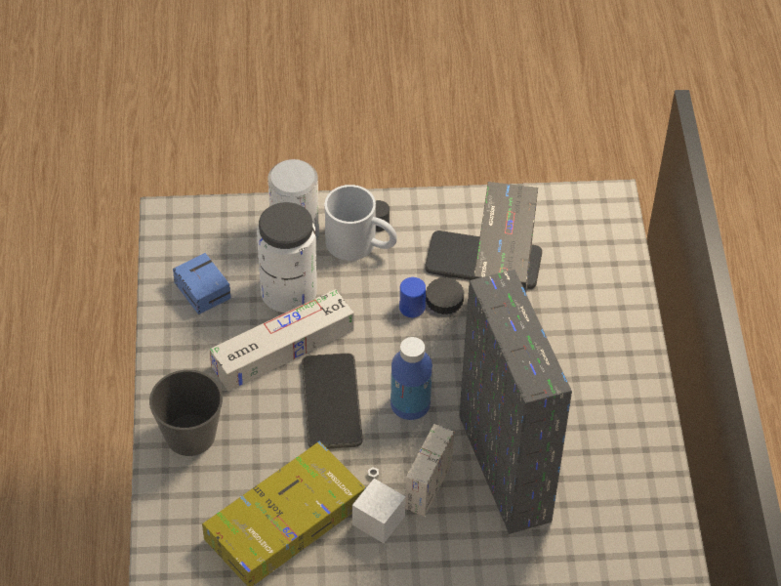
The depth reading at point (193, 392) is 2.39 metres.
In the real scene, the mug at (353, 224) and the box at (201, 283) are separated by 0.22 metres, point to point.
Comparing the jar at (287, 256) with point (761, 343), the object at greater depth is point (761, 343).
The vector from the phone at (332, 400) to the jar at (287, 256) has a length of 0.19 metres.
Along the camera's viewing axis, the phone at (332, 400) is 2.43 metres out.
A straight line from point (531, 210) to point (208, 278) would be 0.45 metres long.
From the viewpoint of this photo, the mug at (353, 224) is 2.53 metres away.
